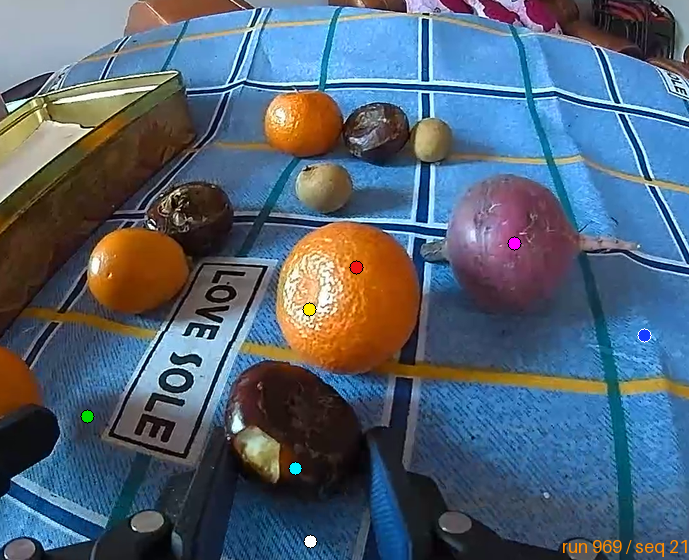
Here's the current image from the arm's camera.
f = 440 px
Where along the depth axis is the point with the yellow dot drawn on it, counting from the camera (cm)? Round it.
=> 13 centimeters
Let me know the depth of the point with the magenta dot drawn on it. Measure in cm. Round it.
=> 14 centimeters
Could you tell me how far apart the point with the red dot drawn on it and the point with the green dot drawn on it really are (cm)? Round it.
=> 11 centimeters
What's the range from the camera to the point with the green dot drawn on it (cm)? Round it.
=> 13 centimeters
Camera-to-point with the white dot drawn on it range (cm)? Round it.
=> 10 centimeters
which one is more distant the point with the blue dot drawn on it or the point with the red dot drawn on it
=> the point with the blue dot drawn on it
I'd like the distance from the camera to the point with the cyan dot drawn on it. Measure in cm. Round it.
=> 10 centimeters
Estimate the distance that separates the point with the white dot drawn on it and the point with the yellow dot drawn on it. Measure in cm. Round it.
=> 7 centimeters
